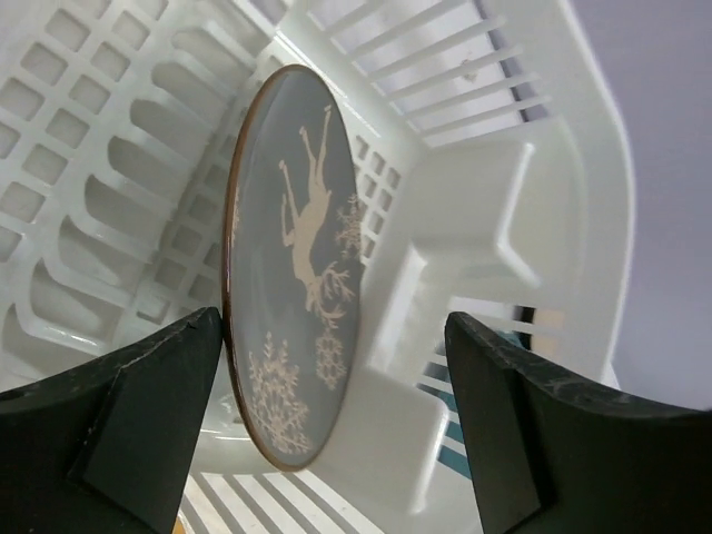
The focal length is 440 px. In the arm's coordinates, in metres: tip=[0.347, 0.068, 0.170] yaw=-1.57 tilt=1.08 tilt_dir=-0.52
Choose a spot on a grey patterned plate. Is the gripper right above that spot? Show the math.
Grey patterned plate: pixel (265, 255)
Where the gripper would land: (269, 311)
Offset right in the picture ≈ -0.003 m
Offset up in the picture ≈ 0.023 m
Picture right, in the arm's axes = (cos(yaw), sin(yaw)) = (cos(-1.57), sin(-1.57)) = (0.001, -1.000)
Picture up, in the arm's axes = (-sin(yaw), cos(yaw)) = (1.000, 0.001)
Move = offset right × picture right + offset up × picture up = -0.003 × (0.001, -1.000) + 0.023 × (1.000, 0.001) = (0.023, 0.003) m
Goal = tip + move = (0.347, 0.068) + (0.023, 0.003) = (0.370, 0.071) m
Length of the move = √(0.023² + 0.003²) = 0.023 m
Lined up (within 0.02 m)? 0.023 ≥ 0.02, so no
